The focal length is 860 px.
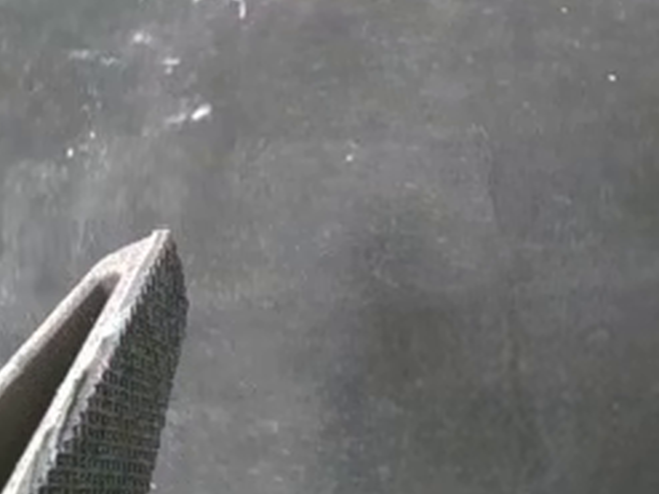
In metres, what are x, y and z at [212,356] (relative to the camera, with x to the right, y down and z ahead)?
(-0.027, 0.026, 0.207)

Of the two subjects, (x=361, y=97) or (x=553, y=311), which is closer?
(x=553, y=311)

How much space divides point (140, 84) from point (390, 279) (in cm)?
9.0

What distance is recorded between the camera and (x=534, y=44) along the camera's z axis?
225mm

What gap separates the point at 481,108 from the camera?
220 millimetres

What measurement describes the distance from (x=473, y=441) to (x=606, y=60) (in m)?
0.105

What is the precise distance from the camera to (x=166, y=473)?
0.198 metres

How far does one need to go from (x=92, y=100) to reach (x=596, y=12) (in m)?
0.137

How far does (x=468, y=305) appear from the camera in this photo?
0.200 meters

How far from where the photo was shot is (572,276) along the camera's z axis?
199mm

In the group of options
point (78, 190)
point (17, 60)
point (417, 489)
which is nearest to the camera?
point (417, 489)

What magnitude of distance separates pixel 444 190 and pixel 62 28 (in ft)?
0.391

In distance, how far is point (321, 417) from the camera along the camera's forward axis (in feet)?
0.644

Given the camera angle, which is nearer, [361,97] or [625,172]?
[625,172]

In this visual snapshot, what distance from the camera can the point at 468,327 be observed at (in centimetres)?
19.9

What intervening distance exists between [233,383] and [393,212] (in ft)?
0.184

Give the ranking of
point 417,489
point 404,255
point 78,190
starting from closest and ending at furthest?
point 417,489
point 404,255
point 78,190

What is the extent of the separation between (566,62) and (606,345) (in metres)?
0.077

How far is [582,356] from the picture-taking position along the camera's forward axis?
19.1cm

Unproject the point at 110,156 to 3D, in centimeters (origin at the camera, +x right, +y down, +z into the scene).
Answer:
(-5.6, -2.3, 23.3)

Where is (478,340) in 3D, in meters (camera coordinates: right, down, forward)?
(0.035, 0.022, 0.197)

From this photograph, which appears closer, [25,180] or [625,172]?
[625,172]

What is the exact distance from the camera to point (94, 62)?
246 mm
